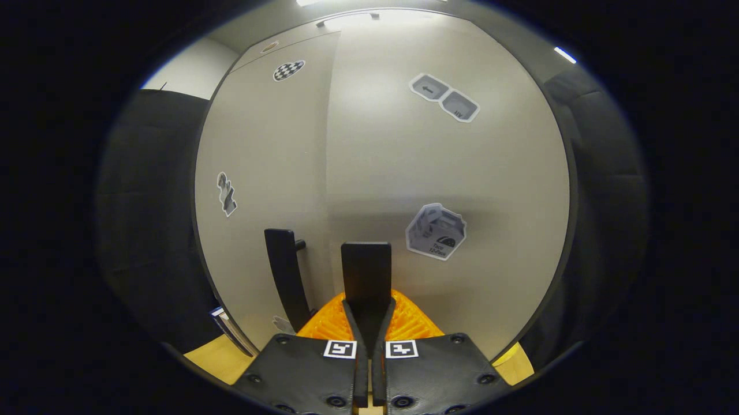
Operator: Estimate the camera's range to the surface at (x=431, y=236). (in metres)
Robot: around 0.156 metres
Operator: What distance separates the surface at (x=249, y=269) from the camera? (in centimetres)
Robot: around 20.9 centimetres
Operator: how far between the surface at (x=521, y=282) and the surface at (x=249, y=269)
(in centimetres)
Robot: around 34.9 centimetres
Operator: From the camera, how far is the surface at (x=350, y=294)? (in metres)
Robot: around 0.115 metres
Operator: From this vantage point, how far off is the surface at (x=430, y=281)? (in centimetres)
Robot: around 16.2 centimetres
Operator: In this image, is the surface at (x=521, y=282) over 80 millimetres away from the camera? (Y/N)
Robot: Y
